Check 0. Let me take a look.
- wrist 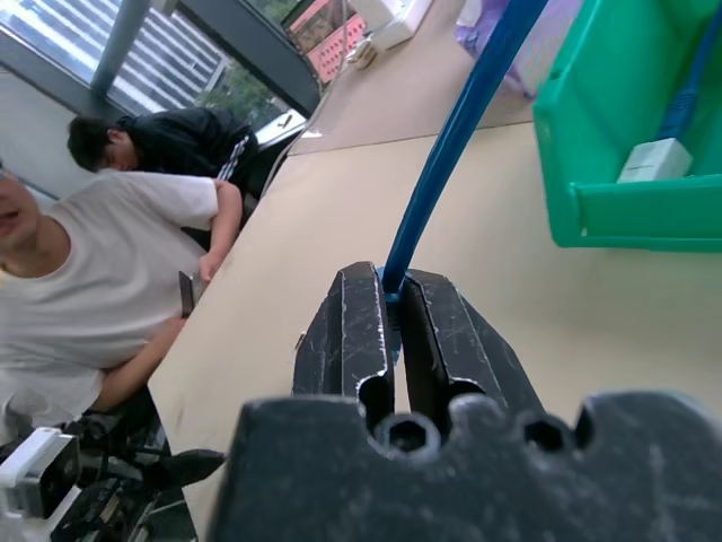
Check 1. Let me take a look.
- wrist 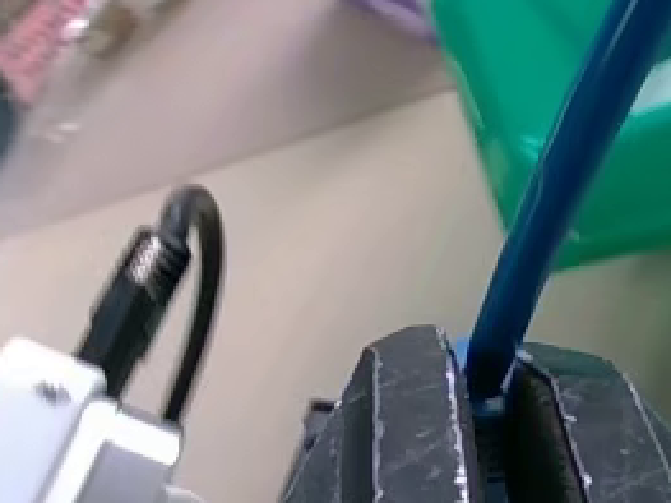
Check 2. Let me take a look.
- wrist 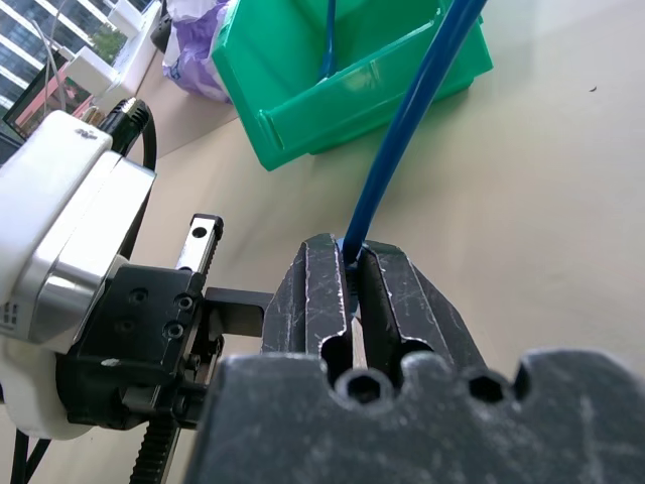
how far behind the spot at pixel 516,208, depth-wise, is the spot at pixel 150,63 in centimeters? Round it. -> Roughly 40 cm
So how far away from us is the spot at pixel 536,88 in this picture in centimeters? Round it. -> Roughly 17 cm
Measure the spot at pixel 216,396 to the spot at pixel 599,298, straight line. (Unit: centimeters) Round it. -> Roughly 12 cm
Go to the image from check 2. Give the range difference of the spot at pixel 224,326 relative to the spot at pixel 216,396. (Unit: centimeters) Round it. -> Roughly 11 cm
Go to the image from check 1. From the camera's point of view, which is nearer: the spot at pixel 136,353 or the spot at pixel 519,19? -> The spot at pixel 136,353
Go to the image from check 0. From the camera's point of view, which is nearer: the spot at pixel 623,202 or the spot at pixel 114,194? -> The spot at pixel 623,202
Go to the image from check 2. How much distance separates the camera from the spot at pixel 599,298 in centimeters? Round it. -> Roughly 12 cm
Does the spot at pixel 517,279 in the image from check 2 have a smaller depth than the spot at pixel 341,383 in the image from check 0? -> No
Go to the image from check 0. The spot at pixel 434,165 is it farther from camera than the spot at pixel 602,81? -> No
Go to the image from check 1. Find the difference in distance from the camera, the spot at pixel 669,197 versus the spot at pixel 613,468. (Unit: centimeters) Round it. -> Roughly 13 cm
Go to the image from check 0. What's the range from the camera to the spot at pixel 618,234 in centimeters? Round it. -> Roughly 19 cm
